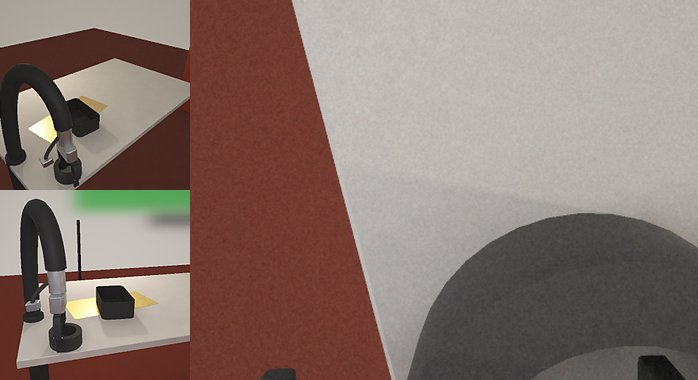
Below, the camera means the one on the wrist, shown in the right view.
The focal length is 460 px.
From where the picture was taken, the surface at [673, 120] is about 14 cm away.
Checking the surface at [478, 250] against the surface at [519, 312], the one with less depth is the surface at [519, 312].
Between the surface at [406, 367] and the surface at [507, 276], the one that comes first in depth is the surface at [507, 276].
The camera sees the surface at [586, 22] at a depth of 13 cm.
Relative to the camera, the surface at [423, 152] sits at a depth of 14 cm.
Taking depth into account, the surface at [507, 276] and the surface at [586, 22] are 8 cm apart.
